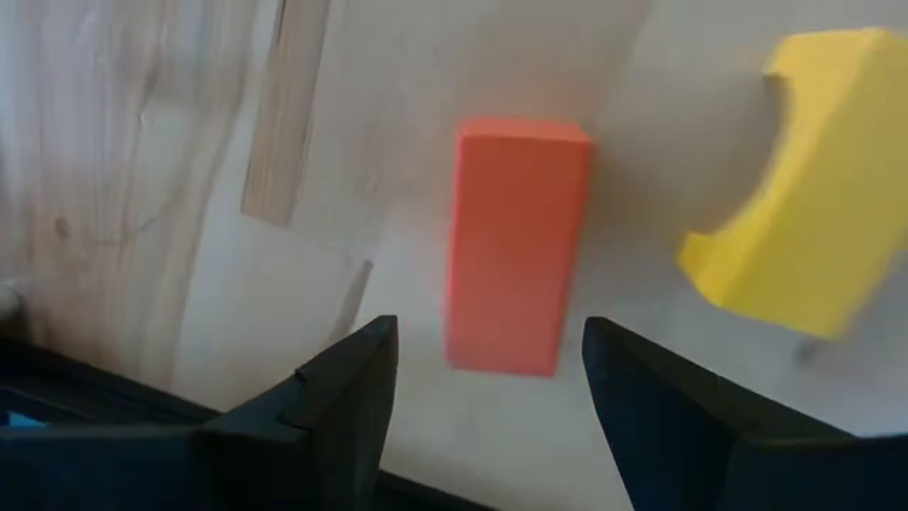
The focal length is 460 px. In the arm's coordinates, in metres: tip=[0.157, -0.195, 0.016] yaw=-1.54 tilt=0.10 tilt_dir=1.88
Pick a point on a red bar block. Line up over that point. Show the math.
Red bar block: at (517, 244)
Going straight down, the gripper lands at: (499, 333)
Gap right in the image ≈ 0.003 m
Gap up in the image ≈ 0.023 m
Image right, in the arm's axes = (cos(yaw), sin(yaw)) = (cos(-1.54), sin(-1.54)) = (0.031, -1.000)
Image up, in the arm's axes = (-sin(yaw), cos(yaw)) = (1.000, 0.031)
Move = gap right · image right + gap up · image up = 0.003 · (0.031, -1.000) + 0.023 · (1.000, 0.031) = (0.023, -0.002) m
New position = tip + move = (0.157, -0.195) + (0.023, -0.002) = (0.180, -0.197) m
Distance to move = √(0.023² + (-0.002)²) = 0.023 m
Lined up already (within 0.02 m)? 0.023 ≥ 0.02, so no
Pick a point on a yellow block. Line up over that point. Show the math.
Yellow block: at (807, 185)
Going straight down, the gripper lands at: (499, 333)
Gap right in the image ≈ 0.063 m
Gap up in the image ≈ 0.037 m
Image right, in the arm's axes = (cos(yaw), sin(yaw)) = (cos(-1.54), sin(-1.54)) = (0.031, -1.000)
Image up, in the arm's axes = (-sin(yaw), cos(yaw)) = (1.000, 0.031)
Move = gap right · image right + gap up · image up = 0.063 · (0.031, -1.000) + 0.037 · (1.000, 0.031) = (0.039, -0.062) m
New position = tip + move = (0.157, -0.195) + (0.039, -0.062) = (0.196, -0.257) m
Distance to move = √(0.039² + (-0.062)²) = 0.073 m
Lined up already (within 0.02 m)? 0.073 ≥ 0.02, so no
